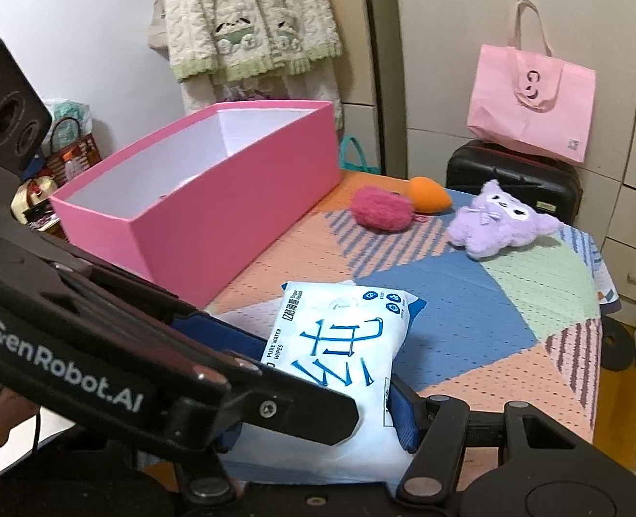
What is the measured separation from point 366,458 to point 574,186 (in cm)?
88.6

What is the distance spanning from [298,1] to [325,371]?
1205mm

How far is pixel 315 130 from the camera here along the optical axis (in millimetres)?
384

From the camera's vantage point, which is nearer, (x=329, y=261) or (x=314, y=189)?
(x=329, y=261)

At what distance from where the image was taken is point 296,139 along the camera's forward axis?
0.36m

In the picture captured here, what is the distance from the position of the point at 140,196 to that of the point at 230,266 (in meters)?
0.20

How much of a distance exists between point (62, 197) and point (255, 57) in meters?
0.79

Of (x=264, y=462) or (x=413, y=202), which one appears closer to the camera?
(x=264, y=462)

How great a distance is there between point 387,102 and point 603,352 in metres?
1.10

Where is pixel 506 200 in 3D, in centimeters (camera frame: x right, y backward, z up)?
(18.8, -32.6, 6.3)

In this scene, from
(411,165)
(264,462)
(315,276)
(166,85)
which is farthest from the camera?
(166,85)

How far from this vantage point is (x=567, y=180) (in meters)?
0.71

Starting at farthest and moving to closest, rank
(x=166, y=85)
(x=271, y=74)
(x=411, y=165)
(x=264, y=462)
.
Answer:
1. (x=166, y=85)
2. (x=411, y=165)
3. (x=271, y=74)
4. (x=264, y=462)

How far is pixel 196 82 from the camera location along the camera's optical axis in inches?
36.21

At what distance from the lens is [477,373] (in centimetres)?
21.9

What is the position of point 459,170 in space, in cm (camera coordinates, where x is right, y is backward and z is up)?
(35.4, -84.6, 23.0)

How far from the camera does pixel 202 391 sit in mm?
63

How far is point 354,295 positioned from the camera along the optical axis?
16.7cm

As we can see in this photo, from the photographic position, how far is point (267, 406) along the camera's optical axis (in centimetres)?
9.0

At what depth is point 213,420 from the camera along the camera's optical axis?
2.52 inches

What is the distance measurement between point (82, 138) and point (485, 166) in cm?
134.6

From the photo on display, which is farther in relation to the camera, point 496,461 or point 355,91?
point 355,91

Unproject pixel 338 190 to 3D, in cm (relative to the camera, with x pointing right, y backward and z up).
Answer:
(2.5, -44.6, 8.5)
